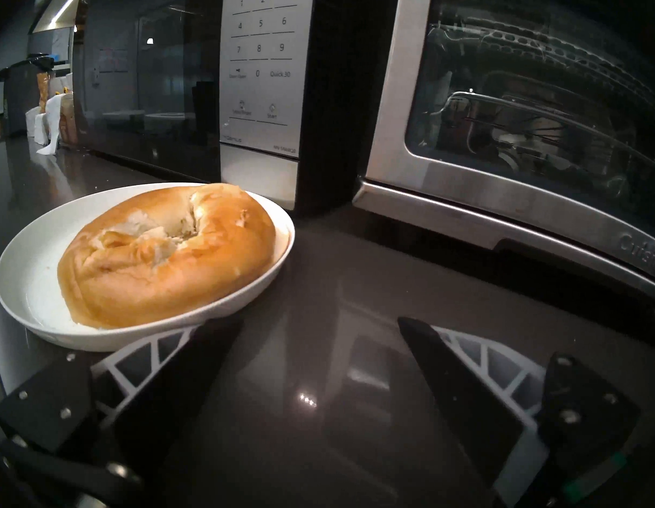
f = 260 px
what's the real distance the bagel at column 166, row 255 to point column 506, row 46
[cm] around 20.6 cm
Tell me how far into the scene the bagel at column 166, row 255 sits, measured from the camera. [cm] around 10.9 cm
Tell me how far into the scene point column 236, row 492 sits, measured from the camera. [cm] around 6.5 cm
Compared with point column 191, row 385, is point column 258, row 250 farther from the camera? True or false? true
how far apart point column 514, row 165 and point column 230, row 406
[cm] around 18.5 cm
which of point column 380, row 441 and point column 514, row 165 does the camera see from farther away point column 514, row 165
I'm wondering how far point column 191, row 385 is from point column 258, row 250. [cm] around 6.7 cm
